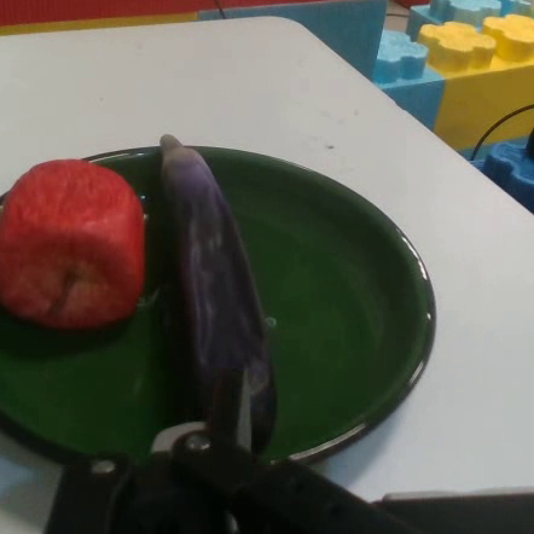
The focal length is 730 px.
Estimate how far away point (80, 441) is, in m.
0.265
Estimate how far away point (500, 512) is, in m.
0.106
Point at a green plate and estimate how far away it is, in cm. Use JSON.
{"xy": [344, 288], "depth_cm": 37.7}
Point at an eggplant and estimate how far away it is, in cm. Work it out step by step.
Location: (228, 334)
Edges: (184, 298), (255, 286)
Size in the image = √((255 - 184)² + (298 - 286)²) = 72 px
True size ≈ 3.1 cm
Depth = focal length × true size / size in the image = 730 × 3.1 / 72 = 31.4 cm
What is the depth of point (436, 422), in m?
0.324
